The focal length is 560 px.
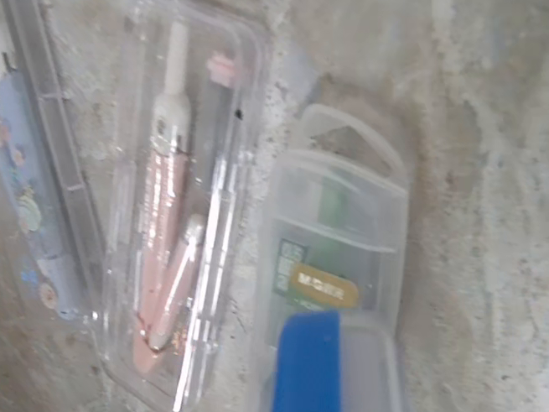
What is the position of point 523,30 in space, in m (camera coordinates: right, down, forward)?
(0.061, -0.039, 0.133)

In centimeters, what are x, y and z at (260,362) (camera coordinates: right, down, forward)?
(-0.4, 5.4, 20.8)

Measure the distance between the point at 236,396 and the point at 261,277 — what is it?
0.173ft

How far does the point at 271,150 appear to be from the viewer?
18.3cm

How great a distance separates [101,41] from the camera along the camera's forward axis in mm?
215

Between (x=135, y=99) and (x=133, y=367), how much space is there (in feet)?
0.351

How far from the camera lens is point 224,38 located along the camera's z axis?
18.3cm

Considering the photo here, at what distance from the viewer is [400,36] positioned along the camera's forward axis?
0.496ft

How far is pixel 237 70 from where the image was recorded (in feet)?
0.602

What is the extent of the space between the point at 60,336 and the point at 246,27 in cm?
17.5

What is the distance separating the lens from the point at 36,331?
28.9 cm

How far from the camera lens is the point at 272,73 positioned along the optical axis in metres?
0.177

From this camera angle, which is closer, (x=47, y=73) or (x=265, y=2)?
(x=265, y=2)

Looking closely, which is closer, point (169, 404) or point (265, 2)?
point (265, 2)

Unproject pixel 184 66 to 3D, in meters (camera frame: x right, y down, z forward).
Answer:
(-0.029, -0.042, 0.195)

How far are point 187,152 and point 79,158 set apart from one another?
0.057 metres

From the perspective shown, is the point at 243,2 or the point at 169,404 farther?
the point at 169,404

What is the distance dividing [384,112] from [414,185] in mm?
21

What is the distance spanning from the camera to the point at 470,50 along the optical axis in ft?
0.464

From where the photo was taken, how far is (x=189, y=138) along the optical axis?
0.661ft
